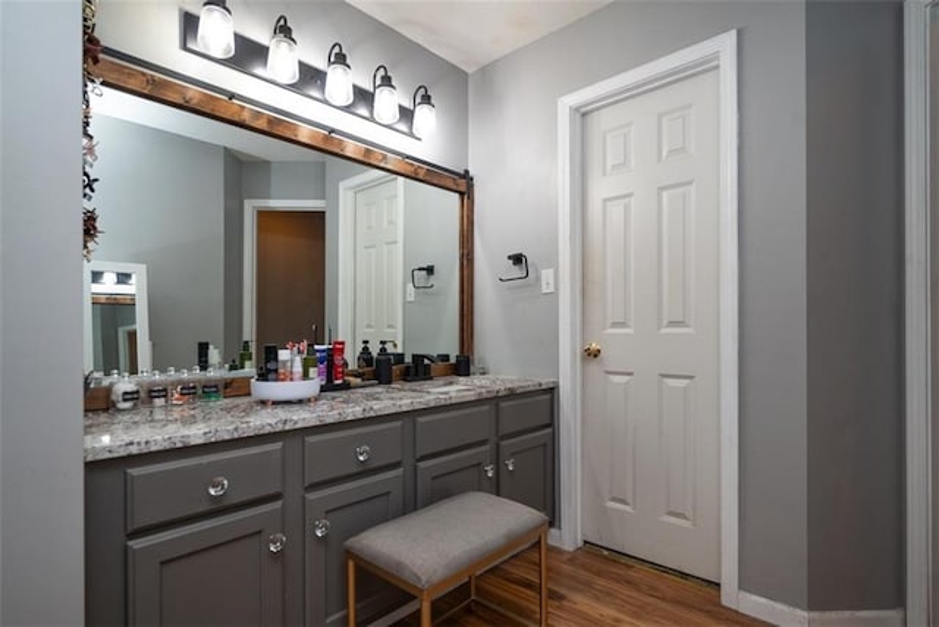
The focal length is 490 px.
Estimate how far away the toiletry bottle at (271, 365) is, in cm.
171.4
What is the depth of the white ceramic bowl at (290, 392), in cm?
162.9
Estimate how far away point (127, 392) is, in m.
1.51
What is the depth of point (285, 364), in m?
1.67
